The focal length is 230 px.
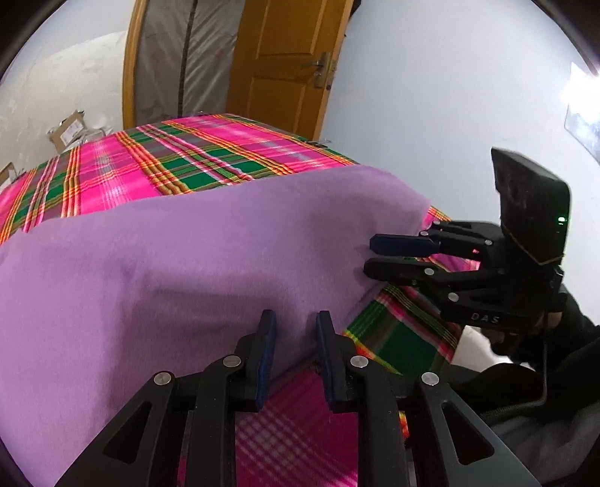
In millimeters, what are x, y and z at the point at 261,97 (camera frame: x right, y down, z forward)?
(-225, -984, 1163)

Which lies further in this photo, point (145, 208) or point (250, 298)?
point (145, 208)

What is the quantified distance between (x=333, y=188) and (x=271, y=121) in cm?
119.4

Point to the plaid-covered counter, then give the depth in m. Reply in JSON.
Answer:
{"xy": [157, 164], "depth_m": 0.267}

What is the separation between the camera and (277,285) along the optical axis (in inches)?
5.43

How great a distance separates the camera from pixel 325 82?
0.800m

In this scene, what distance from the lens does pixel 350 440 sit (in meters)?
0.086

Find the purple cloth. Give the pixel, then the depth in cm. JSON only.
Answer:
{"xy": [195, 269], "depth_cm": 13.0}

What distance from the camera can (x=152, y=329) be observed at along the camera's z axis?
0.331 ft

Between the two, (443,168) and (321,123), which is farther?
(321,123)

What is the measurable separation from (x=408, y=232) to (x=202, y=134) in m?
0.419

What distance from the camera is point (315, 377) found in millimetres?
111

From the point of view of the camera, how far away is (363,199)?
0.805 ft

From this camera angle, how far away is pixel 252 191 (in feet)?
0.700

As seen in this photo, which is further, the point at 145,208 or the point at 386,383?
the point at 145,208

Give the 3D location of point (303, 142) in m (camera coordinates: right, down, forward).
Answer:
(0.011, -0.236, 0.434)

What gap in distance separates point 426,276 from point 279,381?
10.8 cm

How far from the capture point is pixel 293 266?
153mm

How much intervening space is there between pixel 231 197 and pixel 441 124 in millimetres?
1033
